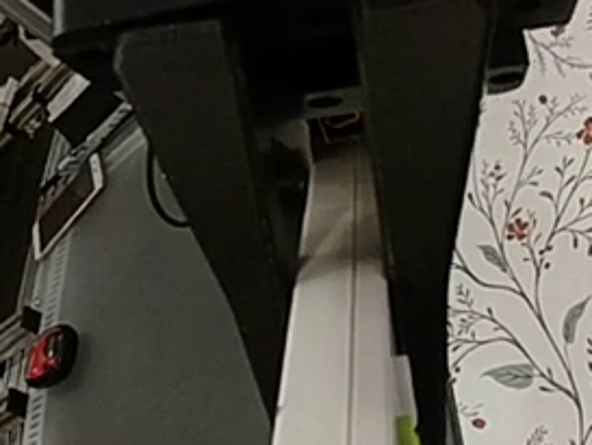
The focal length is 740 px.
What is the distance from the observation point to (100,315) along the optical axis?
2.471 ft

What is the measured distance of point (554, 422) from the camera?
36.3 cm

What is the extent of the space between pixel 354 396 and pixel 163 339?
581mm

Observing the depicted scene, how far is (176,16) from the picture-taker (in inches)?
4.36

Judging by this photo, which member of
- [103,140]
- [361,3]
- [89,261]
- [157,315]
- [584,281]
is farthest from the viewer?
[103,140]

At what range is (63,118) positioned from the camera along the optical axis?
1.042m

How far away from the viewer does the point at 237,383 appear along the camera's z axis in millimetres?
554

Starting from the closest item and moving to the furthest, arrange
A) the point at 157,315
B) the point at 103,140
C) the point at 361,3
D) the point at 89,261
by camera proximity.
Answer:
the point at 361,3 < the point at 157,315 < the point at 89,261 < the point at 103,140

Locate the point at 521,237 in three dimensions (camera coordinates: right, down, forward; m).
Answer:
(0.136, 0.010, 0.435)

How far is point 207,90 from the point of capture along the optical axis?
0.109 meters

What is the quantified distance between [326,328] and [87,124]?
954 mm

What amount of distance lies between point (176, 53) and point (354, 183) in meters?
0.043

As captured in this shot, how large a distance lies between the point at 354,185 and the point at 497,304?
0.316 metres

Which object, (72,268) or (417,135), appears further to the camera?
(72,268)

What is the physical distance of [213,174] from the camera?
0.110 meters

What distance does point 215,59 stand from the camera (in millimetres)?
108

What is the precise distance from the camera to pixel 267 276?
0.112m

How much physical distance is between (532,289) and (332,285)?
0.331 m

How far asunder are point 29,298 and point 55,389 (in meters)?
0.198

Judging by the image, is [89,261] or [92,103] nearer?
[89,261]

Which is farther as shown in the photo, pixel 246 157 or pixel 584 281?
pixel 584 281

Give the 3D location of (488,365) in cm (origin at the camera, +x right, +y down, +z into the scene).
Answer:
(10.9, 8.3, 40.9)

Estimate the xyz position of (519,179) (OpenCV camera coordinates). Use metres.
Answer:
(0.142, -0.027, 0.457)
